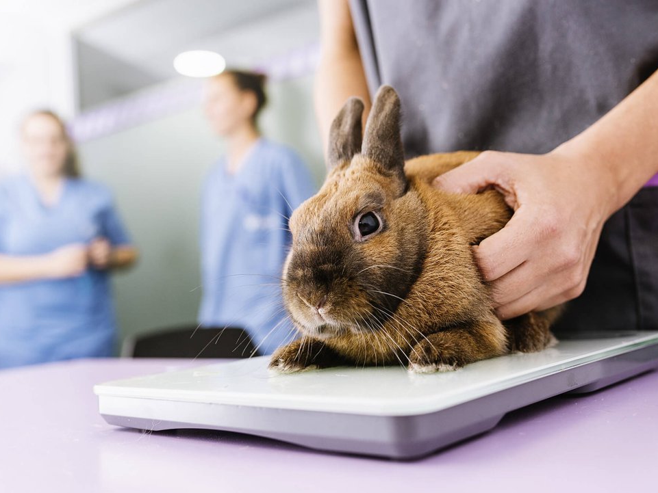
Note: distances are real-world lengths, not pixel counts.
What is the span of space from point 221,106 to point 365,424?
2.75m

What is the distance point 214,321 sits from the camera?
290 cm

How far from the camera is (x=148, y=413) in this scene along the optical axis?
0.59 m

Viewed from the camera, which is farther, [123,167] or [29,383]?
[123,167]

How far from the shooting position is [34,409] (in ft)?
2.67

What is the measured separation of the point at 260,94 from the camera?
2981 mm

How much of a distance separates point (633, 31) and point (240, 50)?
2.61 metres

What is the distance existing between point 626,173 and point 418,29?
0.43 meters

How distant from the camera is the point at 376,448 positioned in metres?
0.43

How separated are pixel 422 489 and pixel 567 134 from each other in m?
0.70

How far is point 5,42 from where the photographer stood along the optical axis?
3805 mm

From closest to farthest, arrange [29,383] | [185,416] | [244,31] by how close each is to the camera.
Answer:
[185,416] < [29,383] < [244,31]

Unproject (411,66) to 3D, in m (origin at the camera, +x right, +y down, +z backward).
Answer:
(0.14, -0.31, -1.04)

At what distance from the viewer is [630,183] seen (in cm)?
78

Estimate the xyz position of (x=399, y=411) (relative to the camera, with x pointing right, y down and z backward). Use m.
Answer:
(0.05, 0.11, -0.42)

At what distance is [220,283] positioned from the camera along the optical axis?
115 inches

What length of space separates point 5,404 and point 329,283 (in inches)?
21.9

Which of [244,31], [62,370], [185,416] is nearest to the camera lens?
[185,416]

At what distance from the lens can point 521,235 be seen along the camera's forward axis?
26.1 inches

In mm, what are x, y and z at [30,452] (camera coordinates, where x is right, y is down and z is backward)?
(-274, 190, -562)

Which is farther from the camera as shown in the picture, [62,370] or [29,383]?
[62,370]

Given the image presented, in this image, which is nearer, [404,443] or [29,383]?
[404,443]

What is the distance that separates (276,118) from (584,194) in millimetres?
2376
